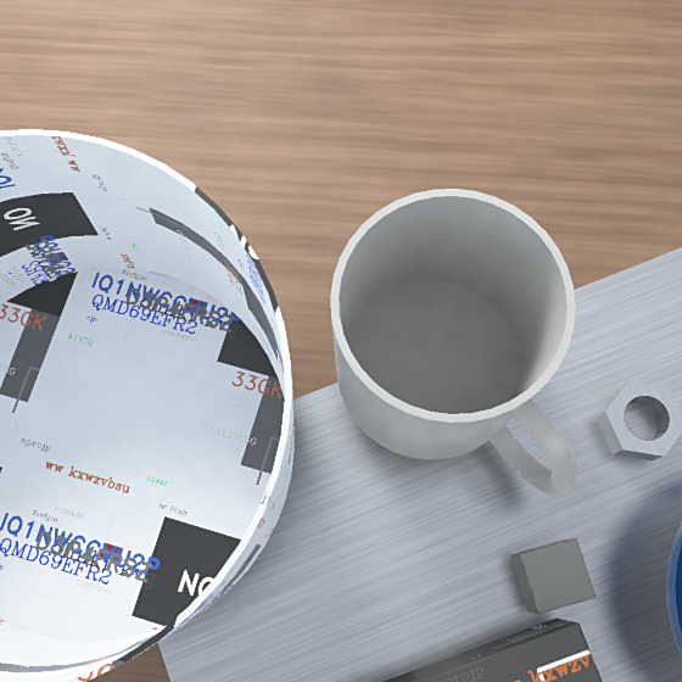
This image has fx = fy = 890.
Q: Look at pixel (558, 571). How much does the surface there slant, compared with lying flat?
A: About 0 deg.
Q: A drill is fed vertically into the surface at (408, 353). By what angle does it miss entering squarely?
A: About 0 deg.
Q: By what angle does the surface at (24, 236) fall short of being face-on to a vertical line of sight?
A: About 86 deg.
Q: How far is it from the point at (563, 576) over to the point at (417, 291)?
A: About 15 cm.
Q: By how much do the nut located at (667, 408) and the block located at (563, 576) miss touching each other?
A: About 5 cm.
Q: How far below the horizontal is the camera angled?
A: About 75 deg.
